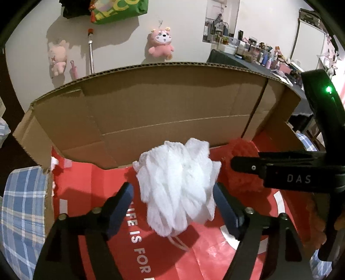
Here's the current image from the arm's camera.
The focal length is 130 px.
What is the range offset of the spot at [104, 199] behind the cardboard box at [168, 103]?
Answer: 1.1 in
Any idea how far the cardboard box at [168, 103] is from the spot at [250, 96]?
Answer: 4.4 in
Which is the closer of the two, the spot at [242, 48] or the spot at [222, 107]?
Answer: the spot at [222, 107]
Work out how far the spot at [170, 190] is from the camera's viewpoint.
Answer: 4.0 in
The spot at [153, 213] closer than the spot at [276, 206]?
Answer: yes
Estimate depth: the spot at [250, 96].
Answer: 5.6 in
